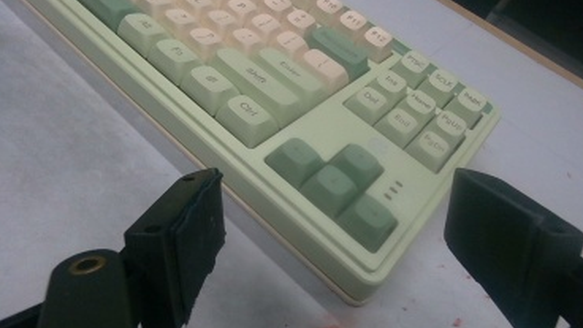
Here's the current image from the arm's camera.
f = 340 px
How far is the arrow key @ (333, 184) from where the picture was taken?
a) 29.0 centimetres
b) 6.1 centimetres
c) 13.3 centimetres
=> c)
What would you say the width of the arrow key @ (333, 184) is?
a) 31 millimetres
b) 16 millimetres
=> b)
